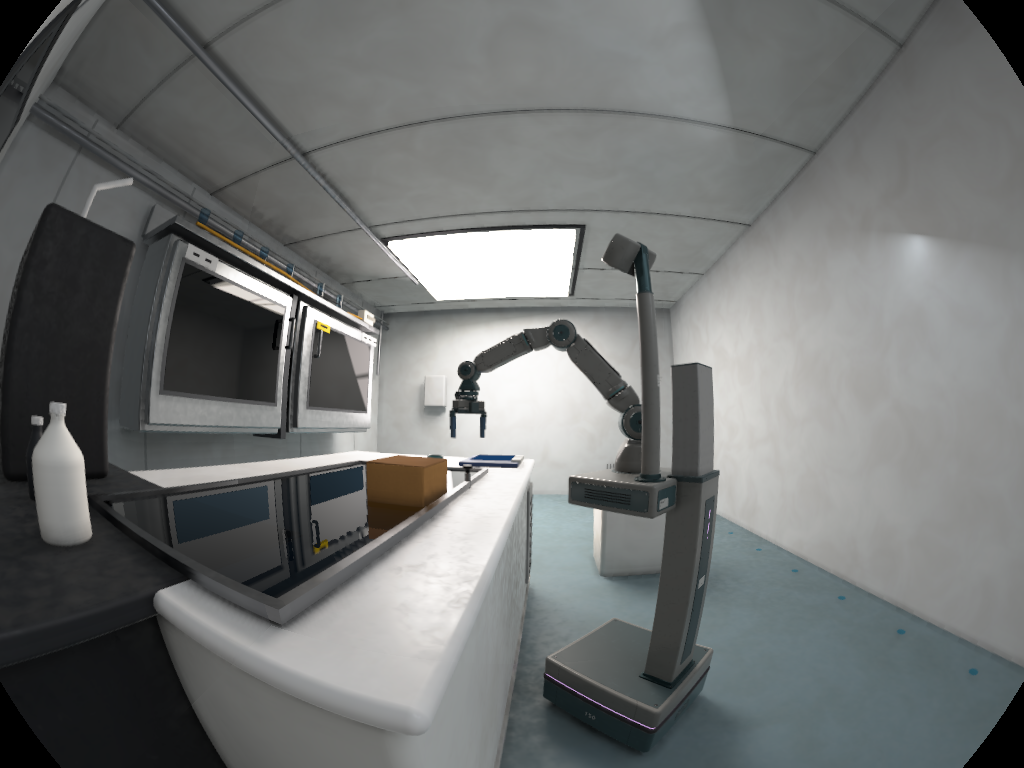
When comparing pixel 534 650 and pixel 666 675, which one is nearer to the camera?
pixel 666 675

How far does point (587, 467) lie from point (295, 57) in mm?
5740

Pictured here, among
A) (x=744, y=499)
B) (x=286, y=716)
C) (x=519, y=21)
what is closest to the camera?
(x=286, y=716)

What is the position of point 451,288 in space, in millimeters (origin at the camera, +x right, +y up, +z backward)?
(-836, 1320, -4768)

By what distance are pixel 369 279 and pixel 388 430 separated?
8.378 ft

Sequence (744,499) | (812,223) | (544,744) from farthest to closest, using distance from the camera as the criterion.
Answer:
(744,499) > (812,223) > (544,744)

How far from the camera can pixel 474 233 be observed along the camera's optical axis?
3.358 m

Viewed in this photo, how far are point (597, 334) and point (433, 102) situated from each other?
4.398 meters

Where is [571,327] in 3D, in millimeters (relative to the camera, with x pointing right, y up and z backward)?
(194, 185, -1146)

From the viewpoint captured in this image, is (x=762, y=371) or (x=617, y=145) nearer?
(x=617, y=145)

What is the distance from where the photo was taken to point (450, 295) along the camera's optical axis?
5.046m

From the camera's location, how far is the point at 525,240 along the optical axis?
342.3 centimetres

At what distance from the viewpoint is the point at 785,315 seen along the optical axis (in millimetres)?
2358

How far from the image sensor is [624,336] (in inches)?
216.42

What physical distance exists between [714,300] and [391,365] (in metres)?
5.014

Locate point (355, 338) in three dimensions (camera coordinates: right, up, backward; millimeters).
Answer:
(-1869, 543, -3961)

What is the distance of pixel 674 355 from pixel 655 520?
3.768 m

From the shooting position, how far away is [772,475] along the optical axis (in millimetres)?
2525

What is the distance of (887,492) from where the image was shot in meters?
1.172

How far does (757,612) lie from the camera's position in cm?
139.0

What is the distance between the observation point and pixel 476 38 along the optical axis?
3.937ft

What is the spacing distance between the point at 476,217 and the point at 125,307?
3099mm

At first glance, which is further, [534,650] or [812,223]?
[812,223]
